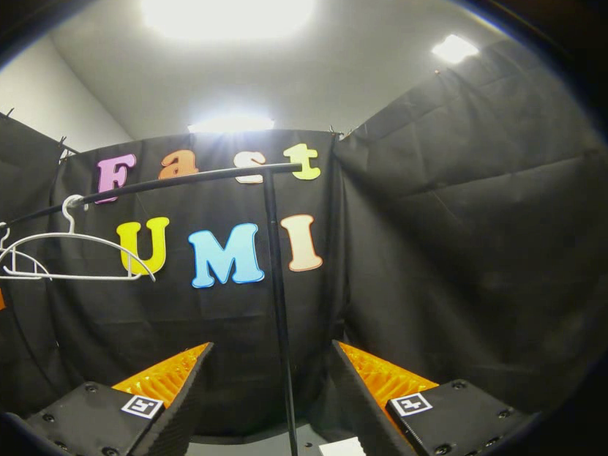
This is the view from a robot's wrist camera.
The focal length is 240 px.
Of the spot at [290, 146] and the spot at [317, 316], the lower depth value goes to the spot at [317, 316].
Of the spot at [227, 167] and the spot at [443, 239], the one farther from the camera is the spot at [227, 167].
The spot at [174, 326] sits 85.2 centimeters from the camera.
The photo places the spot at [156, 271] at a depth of 91.5 centimeters.
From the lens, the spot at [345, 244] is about 115.0 centimeters away.
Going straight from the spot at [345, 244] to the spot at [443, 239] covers 54.3 centimeters.
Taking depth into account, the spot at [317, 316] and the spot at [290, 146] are 105.1 centimeters apart.
